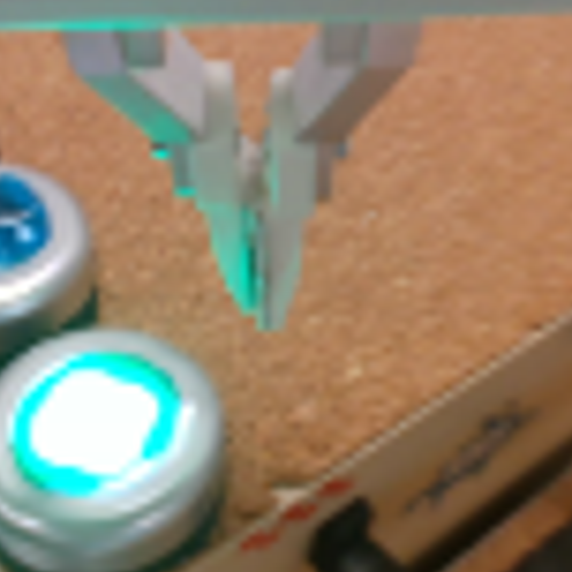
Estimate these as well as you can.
- Report the depth value at the surface at [86, 169]. No need to be exact.
- 12 inches
- In this picture, how far from the camera is the surface at [492, 402]? No need to be exact.
- 12 inches
- Please determine how far apart the surface at [365, 222] and the surface at [560, 101] are. No need to be exact.
- 5 inches
- How far does the surface at [560, 101] lie from the point of view of this shot? No need to be exact.
- 15 inches
- How far apart are the surface at [545, 56] and the surface at [56, 380] in real space, point to point? No need to be exact.
- 12 inches
- What's the 3D distance the surface at [222, 327] to the surface at [492, 402]? No need to be exact.
- 5 inches
- What's the camera's distance to the surface at [222, 327]? No need to be exact.
- 11 inches
